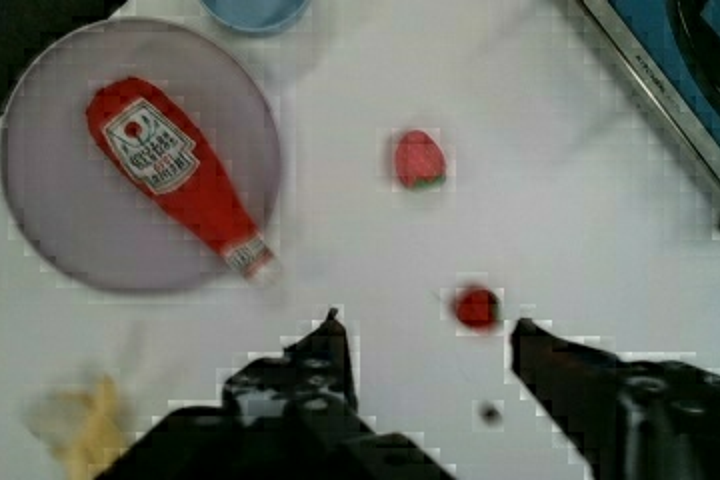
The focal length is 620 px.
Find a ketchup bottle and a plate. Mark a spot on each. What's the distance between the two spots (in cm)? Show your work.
Ketchup bottle: pixel (177, 181), depth ≈ 51.1 cm
Plate: pixel (61, 215), depth ≈ 54.4 cm
Difference in the image plane ≈ 11.2 cm
Depth difference = 54.4 − 51.1 = 3.3 cm
Total distance = √(difference in the image plane² + depth difference²) = √(11.2² + 3.3²) = 11.7 cm
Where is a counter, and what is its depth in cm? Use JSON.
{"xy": [361, 231], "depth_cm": 55.2}
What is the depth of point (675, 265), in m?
0.55
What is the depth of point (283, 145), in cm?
55.0
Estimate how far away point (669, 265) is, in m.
0.55
